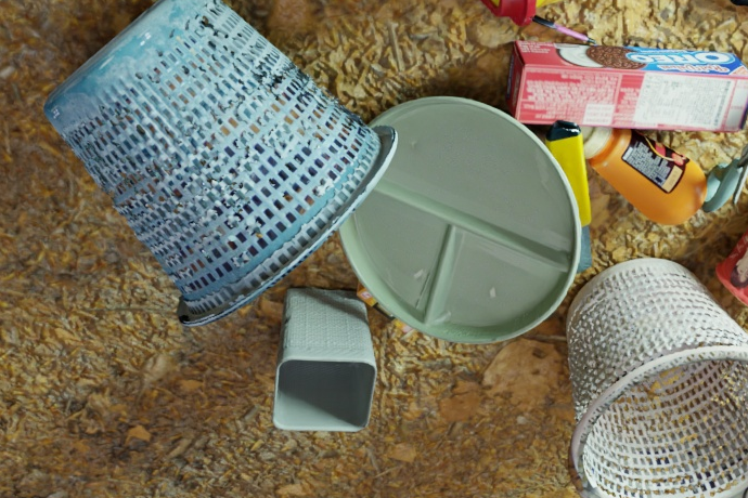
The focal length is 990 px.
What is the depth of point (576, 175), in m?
0.910
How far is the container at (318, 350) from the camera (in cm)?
95.0
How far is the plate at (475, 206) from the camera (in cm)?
87.4
